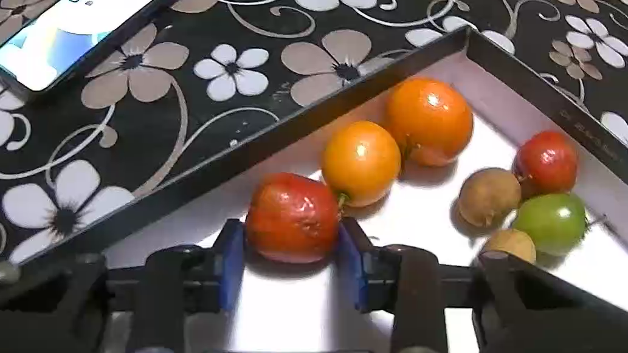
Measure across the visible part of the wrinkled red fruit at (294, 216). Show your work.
Real size ≈ 2.8 cm
Endpoints: (283, 261), (304, 177)
Size in the image = √((304 − 283)² + (261 − 177)²) = 87 px
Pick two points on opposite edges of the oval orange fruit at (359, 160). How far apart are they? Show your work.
Real size ≈ 3.1 cm
Endpoints: (337, 131), (385, 193)
Size in the image = √((385 − 337)² + (193 − 131)²) = 78 px
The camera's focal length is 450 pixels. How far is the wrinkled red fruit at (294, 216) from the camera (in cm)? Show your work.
Distance from the camera = focal length × real size / size in the image = 450 × 2.8 / 87 = 14.5 cm
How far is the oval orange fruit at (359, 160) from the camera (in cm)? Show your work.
Distance from the camera = focal length × real size / size in the image = 450 × 3.1 / 78 = 17.9 cm
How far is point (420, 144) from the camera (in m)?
0.179
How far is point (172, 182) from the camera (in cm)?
14.9
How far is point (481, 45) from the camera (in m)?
0.204
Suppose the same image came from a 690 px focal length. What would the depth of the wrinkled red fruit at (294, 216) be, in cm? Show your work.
Distance from the camera = focal length × real size / size in the image = 690 × 2.8 / 87 = 22.2 cm
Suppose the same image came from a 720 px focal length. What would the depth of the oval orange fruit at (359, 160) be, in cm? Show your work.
Distance from the camera = focal length × real size / size in the image = 720 × 3.1 / 78 = 28.6 cm
